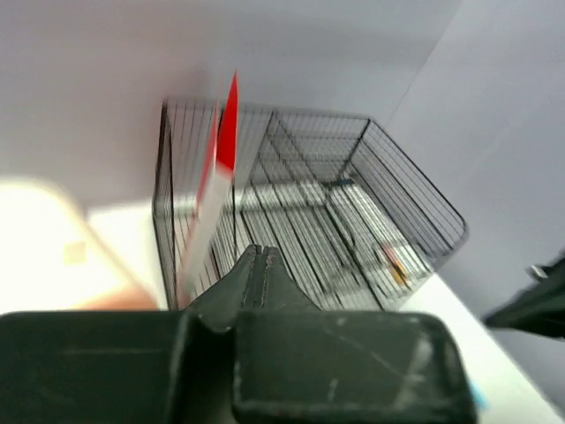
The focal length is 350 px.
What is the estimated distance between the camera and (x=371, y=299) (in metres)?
0.691

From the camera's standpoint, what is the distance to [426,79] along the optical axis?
0.801 metres

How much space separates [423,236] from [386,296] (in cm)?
24.9

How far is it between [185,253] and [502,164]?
653 mm

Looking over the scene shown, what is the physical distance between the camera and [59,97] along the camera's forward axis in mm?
467

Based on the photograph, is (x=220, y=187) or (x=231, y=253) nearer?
(x=220, y=187)

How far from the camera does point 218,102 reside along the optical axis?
597mm

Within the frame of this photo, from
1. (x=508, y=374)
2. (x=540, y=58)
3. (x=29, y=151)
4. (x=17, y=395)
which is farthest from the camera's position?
(x=508, y=374)

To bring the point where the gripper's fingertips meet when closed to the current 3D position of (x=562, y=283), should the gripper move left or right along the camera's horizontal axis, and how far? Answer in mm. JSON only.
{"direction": "right", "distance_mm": 250}

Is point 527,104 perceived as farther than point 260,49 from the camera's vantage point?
Yes

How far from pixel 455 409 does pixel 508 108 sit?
0.817m

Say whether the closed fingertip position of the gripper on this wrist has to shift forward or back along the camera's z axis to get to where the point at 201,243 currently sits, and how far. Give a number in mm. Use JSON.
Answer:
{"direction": "forward", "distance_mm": 256}

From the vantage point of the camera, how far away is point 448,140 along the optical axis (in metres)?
0.786

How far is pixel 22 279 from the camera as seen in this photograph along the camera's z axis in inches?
10.60

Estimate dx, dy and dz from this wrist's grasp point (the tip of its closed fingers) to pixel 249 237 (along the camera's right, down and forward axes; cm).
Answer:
(-4.9, 2.8, 55.9)

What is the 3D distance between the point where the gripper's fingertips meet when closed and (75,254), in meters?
0.237

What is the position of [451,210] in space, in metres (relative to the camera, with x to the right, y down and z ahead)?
(0.410, -0.011, 0.804)

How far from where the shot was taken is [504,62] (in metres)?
0.668

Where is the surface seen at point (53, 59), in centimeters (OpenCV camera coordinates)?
(-27.9, -19.5, 43.0)

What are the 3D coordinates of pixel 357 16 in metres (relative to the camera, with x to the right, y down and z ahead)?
(0.145, -0.351, 0.607)

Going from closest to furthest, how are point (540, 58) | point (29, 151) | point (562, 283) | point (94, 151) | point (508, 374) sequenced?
1. point (562, 283)
2. point (29, 151)
3. point (94, 151)
4. point (540, 58)
5. point (508, 374)

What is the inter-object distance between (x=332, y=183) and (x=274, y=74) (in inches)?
14.71

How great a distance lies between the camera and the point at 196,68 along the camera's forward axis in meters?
0.533

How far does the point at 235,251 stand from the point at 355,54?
0.447m

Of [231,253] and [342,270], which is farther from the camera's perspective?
[342,270]

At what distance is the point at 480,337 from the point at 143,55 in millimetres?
808

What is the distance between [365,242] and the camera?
80.3 cm
